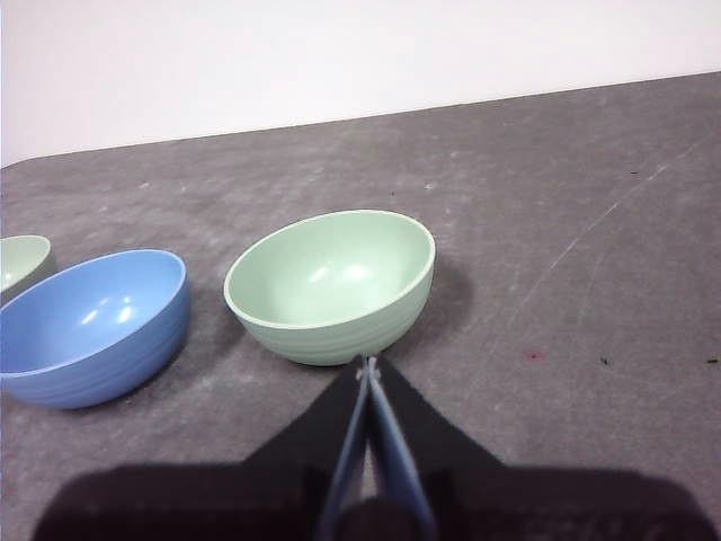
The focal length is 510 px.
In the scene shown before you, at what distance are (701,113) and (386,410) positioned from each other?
0.60m

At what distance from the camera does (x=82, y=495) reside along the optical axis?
53mm

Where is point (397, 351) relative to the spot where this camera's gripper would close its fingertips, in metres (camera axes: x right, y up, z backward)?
(0.018, -0.027, -0.190)

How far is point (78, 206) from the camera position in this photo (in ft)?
2.21

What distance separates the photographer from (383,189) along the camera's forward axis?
54.1 centimetres

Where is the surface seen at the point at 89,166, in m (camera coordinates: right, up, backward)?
(-0.457, 0.168, -0.834)

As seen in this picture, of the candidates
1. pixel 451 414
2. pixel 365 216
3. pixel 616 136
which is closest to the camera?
pixel 451 414

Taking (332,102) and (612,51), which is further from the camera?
(332,102)

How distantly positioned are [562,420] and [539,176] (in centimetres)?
29.8

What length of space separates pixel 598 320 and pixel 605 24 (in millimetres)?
497

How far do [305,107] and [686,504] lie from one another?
796 mm

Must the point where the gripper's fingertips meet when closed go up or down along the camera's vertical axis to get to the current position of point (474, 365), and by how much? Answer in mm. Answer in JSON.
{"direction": "down", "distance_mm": 31}

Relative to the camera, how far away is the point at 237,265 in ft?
1.12

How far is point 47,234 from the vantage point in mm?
611

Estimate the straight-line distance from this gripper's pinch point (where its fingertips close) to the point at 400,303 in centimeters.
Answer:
14.3

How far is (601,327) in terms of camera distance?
0.31 meters

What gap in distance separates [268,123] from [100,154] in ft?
1.03

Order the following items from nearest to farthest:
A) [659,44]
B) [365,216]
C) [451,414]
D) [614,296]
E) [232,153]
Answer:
[451,414] → [614,296] → [365,216] → [659,44] → [232,153]

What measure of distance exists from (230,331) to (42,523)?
0.33 meters

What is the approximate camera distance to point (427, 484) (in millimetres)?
71

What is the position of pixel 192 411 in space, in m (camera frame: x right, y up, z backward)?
(-0.109, -0.088, -0.313)

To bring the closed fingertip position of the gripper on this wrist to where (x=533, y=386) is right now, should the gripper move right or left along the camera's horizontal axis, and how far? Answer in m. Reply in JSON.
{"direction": "right", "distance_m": 0.090}

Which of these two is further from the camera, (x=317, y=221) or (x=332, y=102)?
(x=332, y=102)

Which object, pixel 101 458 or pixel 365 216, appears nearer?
pixel 101 458

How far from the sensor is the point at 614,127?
0.56 meters

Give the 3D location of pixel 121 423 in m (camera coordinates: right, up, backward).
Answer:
(-0.154, -0.096, -0.316)

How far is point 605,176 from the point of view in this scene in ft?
1.53
